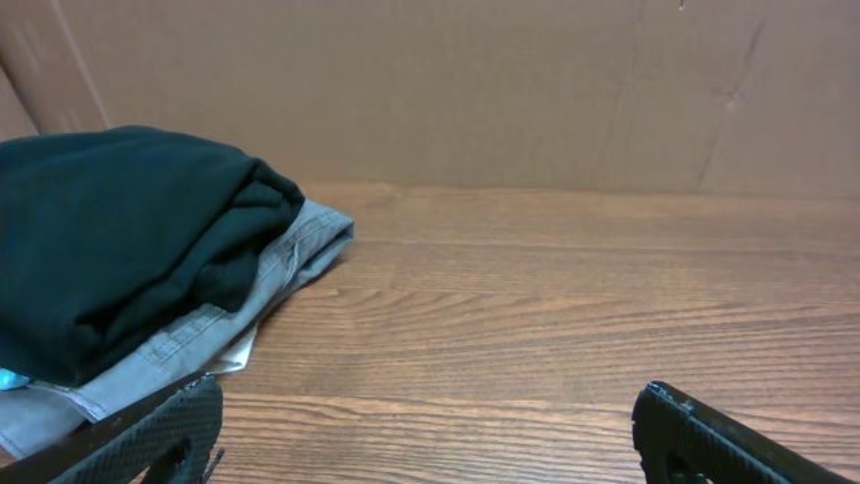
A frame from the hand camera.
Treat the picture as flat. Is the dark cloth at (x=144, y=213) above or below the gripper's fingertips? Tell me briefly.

The dark cloth at (x=144, y=213) appears above the gripper's fingertips in the picture.

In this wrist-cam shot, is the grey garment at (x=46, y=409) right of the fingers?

Nope.

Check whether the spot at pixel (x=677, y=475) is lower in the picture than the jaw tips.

Yep.

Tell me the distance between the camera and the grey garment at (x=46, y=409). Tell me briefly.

0.248 m.

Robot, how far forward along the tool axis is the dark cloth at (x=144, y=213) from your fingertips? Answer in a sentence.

The dark cloth at (x=144, y=213) is 0.181 m ahead.

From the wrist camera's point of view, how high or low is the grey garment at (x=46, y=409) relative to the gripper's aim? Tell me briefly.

Around 0.123 m down, I think.

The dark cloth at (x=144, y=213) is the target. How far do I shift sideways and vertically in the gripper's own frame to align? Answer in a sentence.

The gripper should go 0.180 m left and 0.030 m down.

